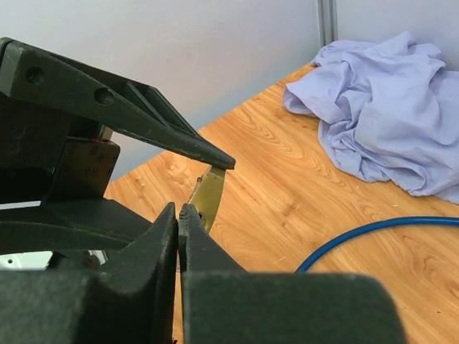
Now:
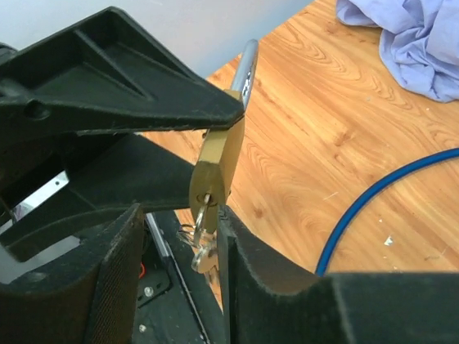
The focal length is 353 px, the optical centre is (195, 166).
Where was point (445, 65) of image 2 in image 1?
[369, 153]
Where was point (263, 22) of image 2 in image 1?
[221, 103]
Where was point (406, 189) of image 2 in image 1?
[342, 255]
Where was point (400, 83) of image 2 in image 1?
[335, 164]
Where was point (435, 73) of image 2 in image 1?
[362, 158]
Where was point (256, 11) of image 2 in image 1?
[216, 93]
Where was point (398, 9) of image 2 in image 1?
[332, 105]
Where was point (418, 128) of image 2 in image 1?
[350, 203]
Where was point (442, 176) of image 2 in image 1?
[370, 244]
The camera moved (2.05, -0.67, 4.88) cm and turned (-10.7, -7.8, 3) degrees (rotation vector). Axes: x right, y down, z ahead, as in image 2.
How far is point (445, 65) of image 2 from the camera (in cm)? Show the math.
Same point in image 1: (369, 153)
Lens distortion: small
Without the rotation = (369, 153) rotated by (10.7, 7.8, -3) degrees = (437, 70)
Shift in x = 437 − 445 = -8 px, too small to triangulate
Estimated depth ≈ 48.6 cm
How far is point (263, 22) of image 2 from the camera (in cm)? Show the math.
Same point in image 1: (221, 103)
Lens distortion: small
Without the rotation = (221, 103) rotated by (10.7, 7.8, -3) degrees = (268, 27)
Shift in x = 268 − 263 = 5 px, too small to triangulate
Estimated depth ≈ 74.8 cm
